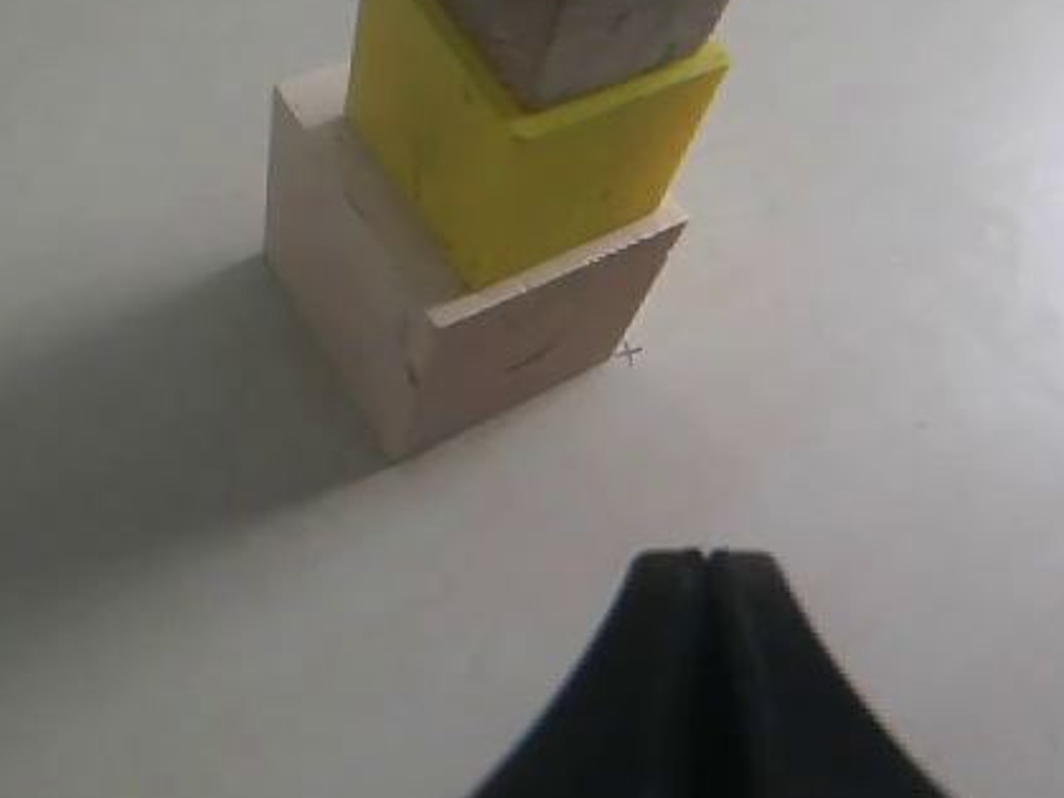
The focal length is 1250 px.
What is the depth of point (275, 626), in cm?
32.9
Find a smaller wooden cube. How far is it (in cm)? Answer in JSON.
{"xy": [435, 357], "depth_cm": 30.6}
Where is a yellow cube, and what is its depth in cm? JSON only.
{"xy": [514, 184], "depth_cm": 26.9}
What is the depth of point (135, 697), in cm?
31.0
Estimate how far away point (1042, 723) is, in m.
0.38
